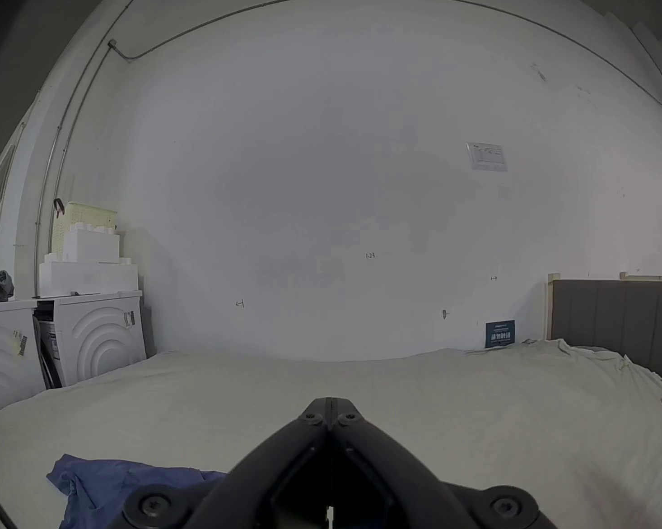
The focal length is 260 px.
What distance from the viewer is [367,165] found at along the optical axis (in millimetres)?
1194

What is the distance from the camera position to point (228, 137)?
1.282m

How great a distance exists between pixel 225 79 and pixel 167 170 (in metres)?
0.707

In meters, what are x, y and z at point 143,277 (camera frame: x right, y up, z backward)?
(-1.154, -0.056, -1.308)

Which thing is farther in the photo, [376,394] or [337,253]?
[337,253]

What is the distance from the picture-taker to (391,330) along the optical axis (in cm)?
113.3

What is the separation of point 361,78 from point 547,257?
1428 mm

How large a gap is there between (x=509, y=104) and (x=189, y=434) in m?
2.114

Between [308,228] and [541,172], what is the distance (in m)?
1.373

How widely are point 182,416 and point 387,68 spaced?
6.091ft

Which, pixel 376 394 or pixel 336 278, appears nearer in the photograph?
pixel 376 394

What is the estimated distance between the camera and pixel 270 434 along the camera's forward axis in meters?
0.482

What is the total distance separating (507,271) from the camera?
1.092 meters

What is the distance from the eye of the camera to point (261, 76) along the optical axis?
1.290 meters

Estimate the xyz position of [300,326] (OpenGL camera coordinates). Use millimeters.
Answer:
(-147, -290, -1179)

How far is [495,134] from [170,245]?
1939mm

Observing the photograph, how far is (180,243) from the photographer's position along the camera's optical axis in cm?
128.3

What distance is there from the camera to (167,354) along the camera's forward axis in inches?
42.06

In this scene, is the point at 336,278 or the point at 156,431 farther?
the point at 336,278

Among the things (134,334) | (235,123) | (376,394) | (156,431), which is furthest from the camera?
(235,123)

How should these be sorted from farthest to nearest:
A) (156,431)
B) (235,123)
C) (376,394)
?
(235,123), (376,394), (156,431)

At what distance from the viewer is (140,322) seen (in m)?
1.140

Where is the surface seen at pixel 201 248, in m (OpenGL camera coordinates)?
(-0.695, 0.097, -1.264)
